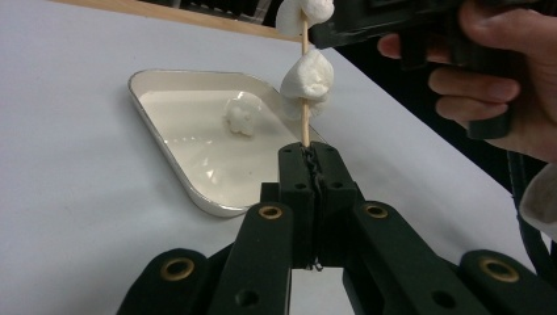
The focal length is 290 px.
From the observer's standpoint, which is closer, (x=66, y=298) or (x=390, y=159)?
(x=66, y=298)

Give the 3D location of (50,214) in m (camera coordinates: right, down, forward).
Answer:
(-0.116, 0.029, 0.144)

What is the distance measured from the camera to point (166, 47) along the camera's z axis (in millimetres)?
313

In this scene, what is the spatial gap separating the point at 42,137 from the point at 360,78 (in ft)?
1.672

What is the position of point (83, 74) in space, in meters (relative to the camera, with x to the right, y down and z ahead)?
(-0.157, -0.067, 0.227)

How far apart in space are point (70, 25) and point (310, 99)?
0.264m

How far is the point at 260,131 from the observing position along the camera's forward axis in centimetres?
27.3

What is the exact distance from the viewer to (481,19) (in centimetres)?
15.5

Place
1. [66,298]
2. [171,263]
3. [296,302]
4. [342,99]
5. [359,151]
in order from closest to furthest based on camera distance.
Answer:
1. [171,263]
2. [66,298]
3. [296,302]
4. [359,151]
5. [342,99]

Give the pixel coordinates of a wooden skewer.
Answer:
(304, 124)

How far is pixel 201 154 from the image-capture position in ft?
0.717

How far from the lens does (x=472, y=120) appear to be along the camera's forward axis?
0.648 feet

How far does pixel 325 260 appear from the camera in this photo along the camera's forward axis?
0.083 metres

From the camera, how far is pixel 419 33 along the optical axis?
0.194 metres

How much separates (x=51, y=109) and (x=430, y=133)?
1.712 feet

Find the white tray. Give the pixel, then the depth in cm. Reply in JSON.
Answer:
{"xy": [208, 166], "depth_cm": 21.2}

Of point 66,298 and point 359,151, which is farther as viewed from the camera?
point 359,151

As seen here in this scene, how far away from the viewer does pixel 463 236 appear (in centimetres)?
30.1

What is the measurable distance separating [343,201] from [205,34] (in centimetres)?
37.2
